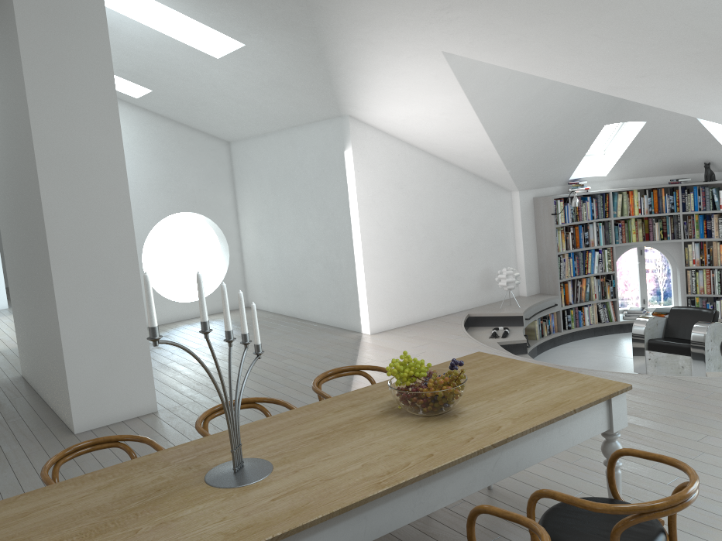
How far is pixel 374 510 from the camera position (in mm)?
2470

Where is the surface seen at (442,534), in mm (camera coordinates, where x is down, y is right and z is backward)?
(1377, 427, -3643)

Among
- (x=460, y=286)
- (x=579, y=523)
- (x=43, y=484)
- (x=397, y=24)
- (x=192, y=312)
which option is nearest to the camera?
(x=579, y=523)

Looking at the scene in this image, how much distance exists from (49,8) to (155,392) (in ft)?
10.9

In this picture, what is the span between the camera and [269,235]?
32.9ft

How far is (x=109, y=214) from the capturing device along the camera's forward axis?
5806 millimetres

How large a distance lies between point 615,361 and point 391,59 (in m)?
4.88

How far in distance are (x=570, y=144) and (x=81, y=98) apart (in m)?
5.81

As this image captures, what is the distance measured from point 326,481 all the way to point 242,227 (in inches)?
333

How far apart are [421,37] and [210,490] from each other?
4122 mm

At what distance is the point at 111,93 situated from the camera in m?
5.75

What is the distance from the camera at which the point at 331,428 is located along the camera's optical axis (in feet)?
10.1

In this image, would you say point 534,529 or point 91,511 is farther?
point 91,511

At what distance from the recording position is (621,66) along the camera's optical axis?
17.0 feet

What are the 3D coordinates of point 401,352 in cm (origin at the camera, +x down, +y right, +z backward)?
(87, 43, -731)

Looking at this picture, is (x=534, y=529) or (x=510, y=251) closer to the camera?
(x=534, y=529)

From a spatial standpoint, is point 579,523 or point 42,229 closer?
point 579,523

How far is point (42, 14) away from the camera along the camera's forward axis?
213 inches

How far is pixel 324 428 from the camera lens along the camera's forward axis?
10.1 ft

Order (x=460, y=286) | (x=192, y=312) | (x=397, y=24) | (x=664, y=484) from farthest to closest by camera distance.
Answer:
(x=192, y=312) > (x=460, y=286) > (x=397, y=24) > (x=664, y=484)

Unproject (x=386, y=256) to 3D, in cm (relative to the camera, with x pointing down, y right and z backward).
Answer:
(-17, 32, -834)

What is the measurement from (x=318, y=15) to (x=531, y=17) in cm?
175

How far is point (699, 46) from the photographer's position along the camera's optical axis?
4.64 metres
